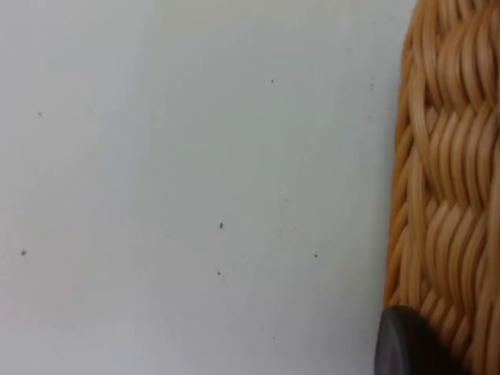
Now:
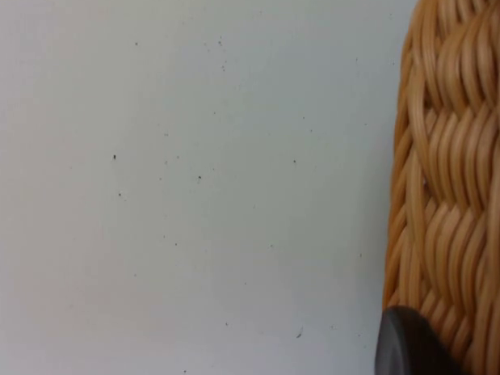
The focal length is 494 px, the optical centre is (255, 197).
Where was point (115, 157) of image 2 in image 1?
[221, 224]
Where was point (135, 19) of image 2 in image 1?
[274, 46]
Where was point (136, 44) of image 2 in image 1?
[270, 78]
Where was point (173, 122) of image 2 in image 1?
[298, 183]
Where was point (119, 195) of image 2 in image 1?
[220, 273]
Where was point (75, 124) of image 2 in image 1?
[181, 178]
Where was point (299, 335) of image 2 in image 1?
out of view
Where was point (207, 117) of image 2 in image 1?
[339, 180]
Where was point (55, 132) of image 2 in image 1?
[154, 187]
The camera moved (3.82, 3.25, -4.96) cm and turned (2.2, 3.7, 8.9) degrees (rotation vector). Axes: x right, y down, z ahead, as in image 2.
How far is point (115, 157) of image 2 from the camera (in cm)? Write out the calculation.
Same point in image 1: (221, 224)
Lens distortion: small
Corrected for the turn = (221, 224) rotated by (-2.2, -3.7, -8.9) degrees = (195, 251)
Disparity in y = 251 − 157 = 94 px
Pixels from centre = 251 − 197 = 54 px
Depth = (focal length × move down − pixels from centre × move ahead) / disparity = (494 × 3.25 − 54 × (-4.96)) / 94 = (1605.5 − (-267.84)) / 94 = 1873.34 / 94 = 19.9 cm
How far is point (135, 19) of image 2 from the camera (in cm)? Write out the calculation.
Same point in image 1: (274, 46)
Lens distortion: small
Corrected for the turn = (274, 46) rotated by (-2.2, -3.7, -8.9) degrees = (220, 68)
Disparity in x = 220 − 135 = 85 px
Pixels from centre = 220 − 255 = -35 px
Depth = (focal length × move right − pixels from centre × move ahead) / disparity = (494 × 3.82 − (-35) × (-4.96)) / 85 = (1887.08 − 173.6) / 85 = 1713.48 / 85 = 20.2 cm
